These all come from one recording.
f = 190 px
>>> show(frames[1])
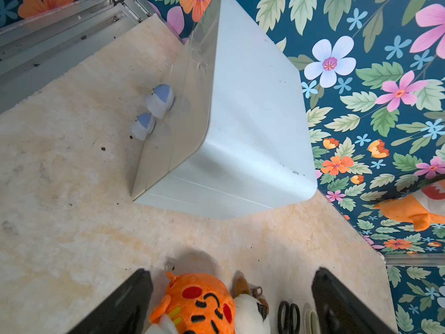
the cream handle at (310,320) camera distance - 14.5 inches
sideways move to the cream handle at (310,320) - Right by 5.8 inches
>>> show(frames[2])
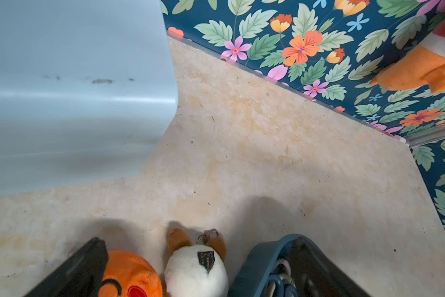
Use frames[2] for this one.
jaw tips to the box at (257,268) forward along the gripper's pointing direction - 2.7 inches
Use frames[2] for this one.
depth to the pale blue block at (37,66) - 3.3 inches
